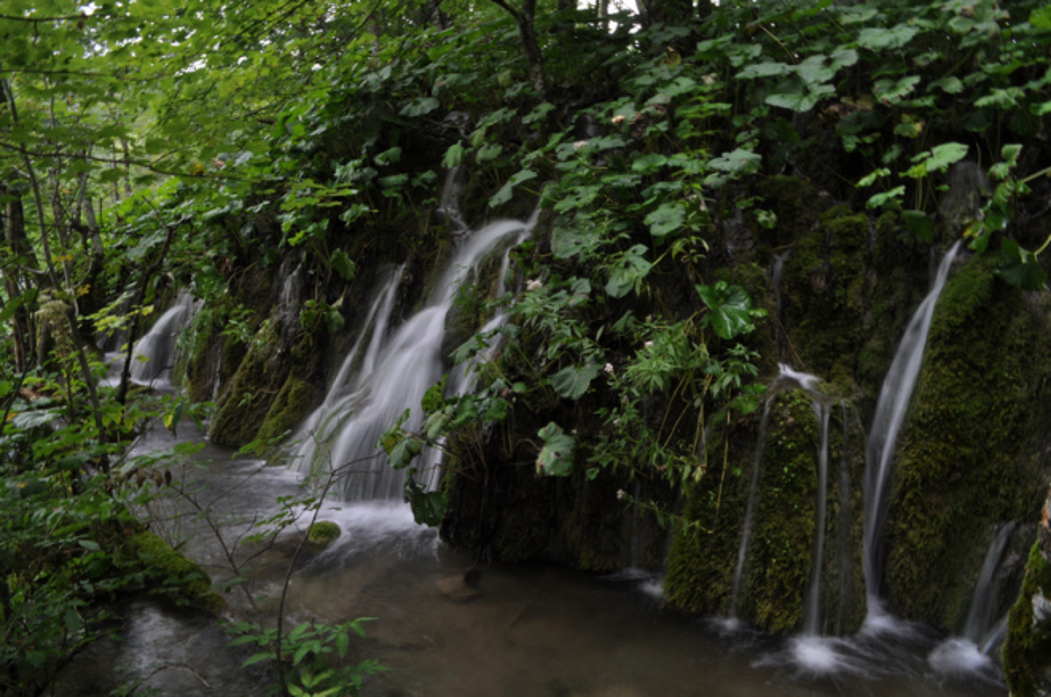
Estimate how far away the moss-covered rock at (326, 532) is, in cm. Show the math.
Opposite edges: (308, 534), (341, 534)
Real span ≈ 22.3 cm
Apparent span = 341 - 308 = 33 px
Focal length ≈ 690 px
Distance = focal length * real span / apparent span = 690 * 22.3 / 33 = 466.3 cm
